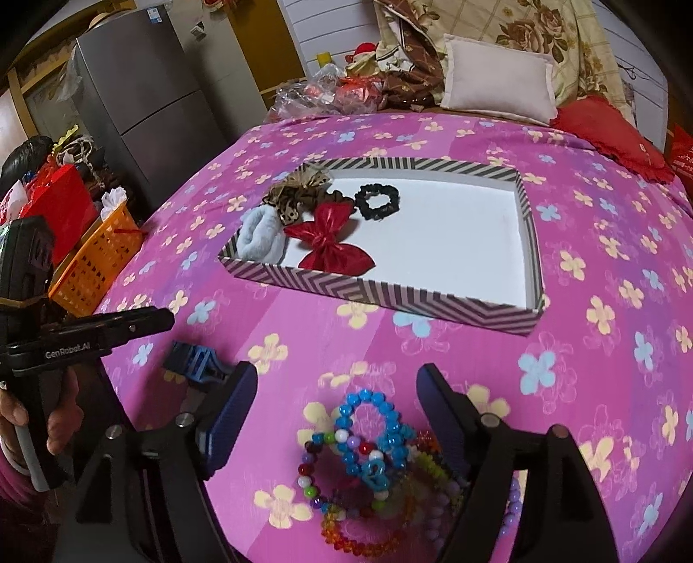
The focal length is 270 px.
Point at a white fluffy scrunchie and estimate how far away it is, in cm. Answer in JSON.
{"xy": [260, 235], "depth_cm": 27.8}
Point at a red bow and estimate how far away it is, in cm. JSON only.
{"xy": [328, 257], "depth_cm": 26.5}
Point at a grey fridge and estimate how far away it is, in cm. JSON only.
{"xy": [179, 134], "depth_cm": 99.8}
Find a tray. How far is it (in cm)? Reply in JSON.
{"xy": [458, 255], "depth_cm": 24.0}
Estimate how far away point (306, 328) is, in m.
0.240
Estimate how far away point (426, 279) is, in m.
0.234
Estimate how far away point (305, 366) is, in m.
0.216
